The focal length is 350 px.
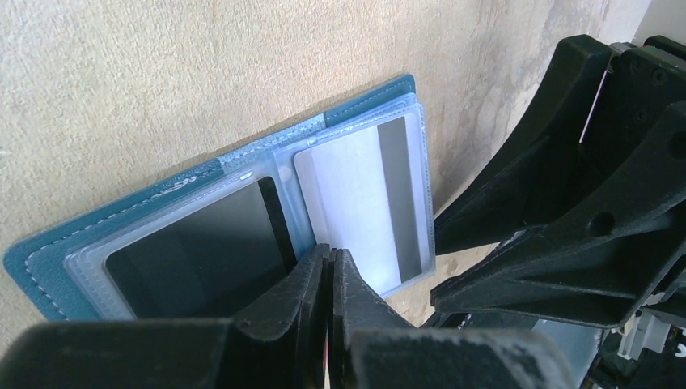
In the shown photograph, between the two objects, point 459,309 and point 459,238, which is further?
point 459,238

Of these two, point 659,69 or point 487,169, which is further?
point 487,169

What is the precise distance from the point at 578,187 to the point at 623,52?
62 millimetres

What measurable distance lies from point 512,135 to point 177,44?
14.7 cm

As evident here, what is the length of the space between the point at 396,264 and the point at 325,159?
7.0 centimetres

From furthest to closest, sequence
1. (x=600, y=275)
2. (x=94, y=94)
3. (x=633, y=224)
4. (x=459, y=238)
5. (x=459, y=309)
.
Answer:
(x=459, y=238), (x=459, y=309), (x=600, y=275), (x=633, y=224), (x=94, y=94)

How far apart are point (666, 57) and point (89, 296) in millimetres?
205

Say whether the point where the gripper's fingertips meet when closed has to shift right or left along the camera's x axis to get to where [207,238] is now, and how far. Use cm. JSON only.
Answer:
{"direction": "left", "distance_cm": 3.9}

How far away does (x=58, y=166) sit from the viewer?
88mm

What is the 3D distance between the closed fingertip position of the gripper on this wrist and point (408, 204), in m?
0.043

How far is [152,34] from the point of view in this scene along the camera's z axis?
0.095 m

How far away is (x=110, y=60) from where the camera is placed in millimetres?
90

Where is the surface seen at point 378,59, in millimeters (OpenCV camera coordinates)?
(13, -60, 152)

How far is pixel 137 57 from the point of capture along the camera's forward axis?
9.4 cm

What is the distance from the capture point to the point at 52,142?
0.086m

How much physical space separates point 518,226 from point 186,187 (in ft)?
0.541

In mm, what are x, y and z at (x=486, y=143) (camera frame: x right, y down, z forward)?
(94, -35, 236)

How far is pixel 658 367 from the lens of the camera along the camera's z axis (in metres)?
1.151

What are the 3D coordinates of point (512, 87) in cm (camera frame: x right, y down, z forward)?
(11.5, -7.6, 24.2)

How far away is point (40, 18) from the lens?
0.080m

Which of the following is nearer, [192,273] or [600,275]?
[192,273]

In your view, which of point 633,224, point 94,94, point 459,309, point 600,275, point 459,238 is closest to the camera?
point 94,94

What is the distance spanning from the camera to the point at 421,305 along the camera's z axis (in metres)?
0.230

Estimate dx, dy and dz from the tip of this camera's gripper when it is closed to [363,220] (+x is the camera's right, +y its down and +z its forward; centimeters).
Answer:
(1.4, -1.4, 0.5)

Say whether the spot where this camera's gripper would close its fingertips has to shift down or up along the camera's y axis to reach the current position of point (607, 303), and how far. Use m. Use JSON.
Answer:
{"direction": "down", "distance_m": 0.023}

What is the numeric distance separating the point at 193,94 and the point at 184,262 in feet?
0.174

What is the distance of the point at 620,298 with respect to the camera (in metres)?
0.148
